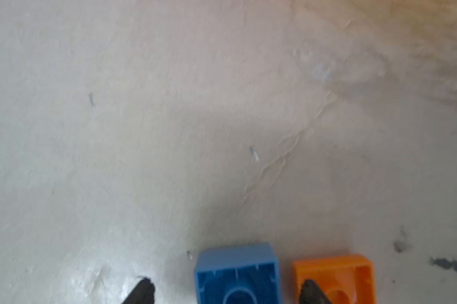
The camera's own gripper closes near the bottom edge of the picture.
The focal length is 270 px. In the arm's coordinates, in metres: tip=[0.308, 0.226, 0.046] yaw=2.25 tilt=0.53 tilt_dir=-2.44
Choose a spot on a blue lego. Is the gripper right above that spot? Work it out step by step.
Blue lego: at (235, 273)
Going straight down, the gripper lands at: (224, 300)
Gap right in the image ~ 0.004 m
Gap up in the image ~ 0.008 m
Image right, in the arm's axes = (cos(yaw), sin(yaw)) = (cos(2.25), sin(2.25)) = (-0.628, 0.778)
Image up, in the arm's axes = (-sin(yaw), cos(yaw)) = (-0.778, -0.628)
Move = gap right * image right + gap up * image up = 0.004 * (-0.628, 0.778) + 0.008 * (-0.778, -0.628) = (-0.009, -0.002) m
Target = tip + move = (0.308, 0.226) + (-0.009, -0.002) = (0.299, 0.224) m
Length of the move = sqrt((-0.009)**2 + (-0.002)**2) = 0.009 m
Lined up (within 0.02 m)? 0.009 < 0.02, so yes
